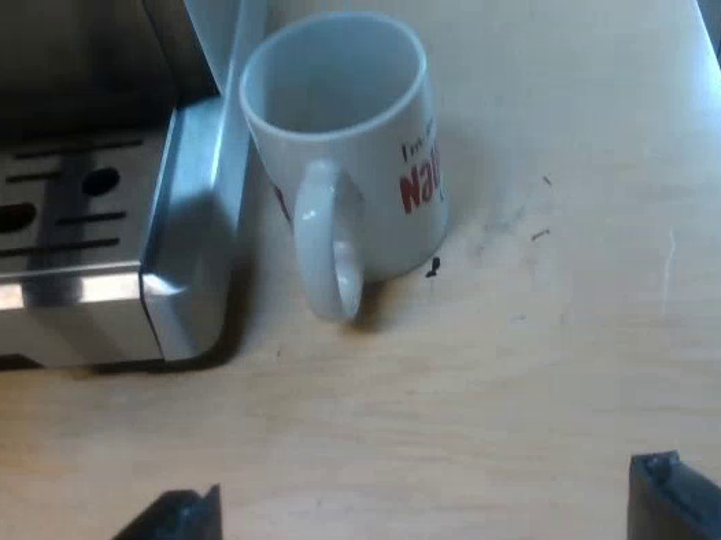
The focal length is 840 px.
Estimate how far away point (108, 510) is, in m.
0.36
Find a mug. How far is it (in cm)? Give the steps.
Location: (369, 192)
Endpoints: (274, 188), (436, 132)
Apparent size = √((436 - 274)² + (188 - 132)²) = 171 px
Actual size ≈ 7.6 cm
Depth = focal length · actual size / apparent size = 840 · 7.6 / 171 = 37.3 cm
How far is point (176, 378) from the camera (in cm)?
39.9
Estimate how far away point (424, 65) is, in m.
0.35
